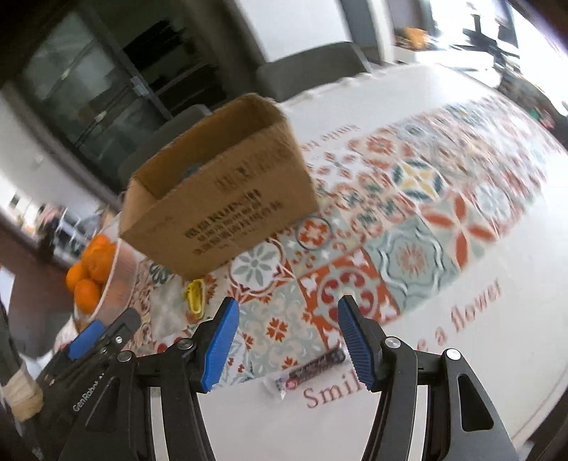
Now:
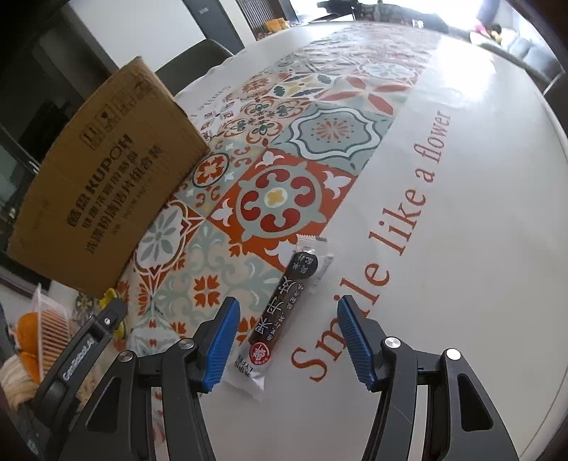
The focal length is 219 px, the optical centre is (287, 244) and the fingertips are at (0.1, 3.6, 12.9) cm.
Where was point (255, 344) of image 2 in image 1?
[291, 379]
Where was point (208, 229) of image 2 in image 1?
[295, 289]
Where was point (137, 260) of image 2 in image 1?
[230, 271]
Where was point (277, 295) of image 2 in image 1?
[317, 360]
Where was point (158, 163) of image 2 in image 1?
[275, 213]
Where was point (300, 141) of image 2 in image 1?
[386, 256]
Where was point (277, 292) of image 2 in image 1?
[317, 359]
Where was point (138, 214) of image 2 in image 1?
[244, 241]
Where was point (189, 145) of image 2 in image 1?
[304, 205]
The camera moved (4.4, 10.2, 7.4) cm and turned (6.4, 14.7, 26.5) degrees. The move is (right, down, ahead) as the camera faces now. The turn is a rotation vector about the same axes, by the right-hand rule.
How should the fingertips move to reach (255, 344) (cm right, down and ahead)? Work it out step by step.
In image 1: (291, 379)
Lens distortion: too large to triangulate
Depth by eye ≈ 11.4 cm
Right of the camera ≈ -1.8 cm
Down from the camera ≈ 5.7 cm
Offset = (right, down, depth) - fingertips = (-1.8, 5.7, 11.4) - (0.1, 3.6, 12.9) = (-1.9, 2.1, -1.5) cm
Between the fingers? maybe
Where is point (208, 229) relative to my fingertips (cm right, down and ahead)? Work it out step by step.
In image 1: (295, 289)
Lens distortion: small
Without the rotation = (295, 289) rotated by (-6.4, -14.7, -26.5) degrees = (266, 319)
Disparity in y = 319 - 229 = 90 px
Pixels from centre = 319 - 244 = 75 px
Depth = (focal length * move down - pixels from centre * move ahead) / disparity = (219 * 10.2 - 75 * 7.4) / 90 = (2233.8 - 555) / 90 = 1678.8 / 90 = 18.7 cm
Right of the camera ≈ -7.0 cm
Down from the camera ≈ -1.3 cm
Offset = (right, down, depth) - fingertips = (-7.0, -1.3, 18.7) - (0.1, 3.6, 12.9) = (-7.1, -4.9, 5.8) cm
Between the fingers? no
